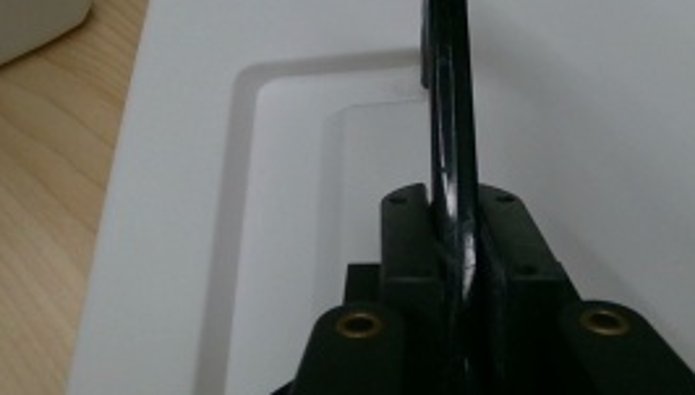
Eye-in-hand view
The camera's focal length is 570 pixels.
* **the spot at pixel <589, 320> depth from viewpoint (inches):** 2.7
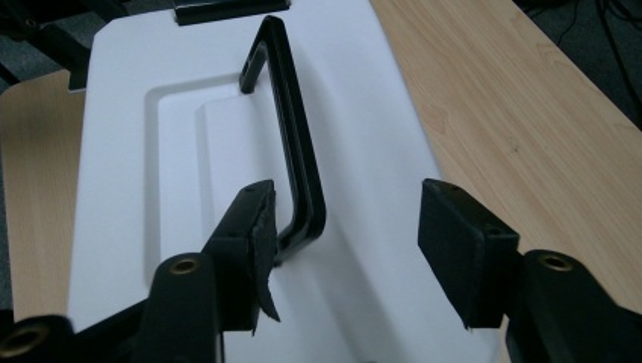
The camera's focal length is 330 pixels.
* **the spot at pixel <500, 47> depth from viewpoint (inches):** 15.2
